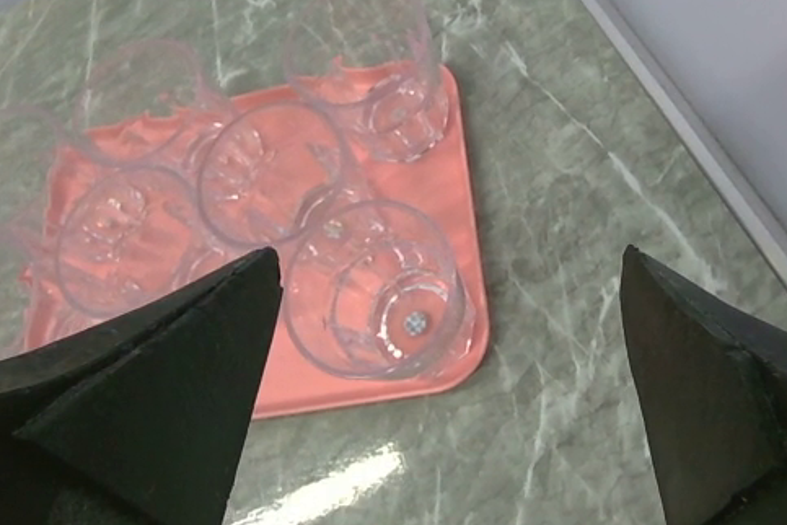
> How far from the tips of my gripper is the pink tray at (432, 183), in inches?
10 inches.
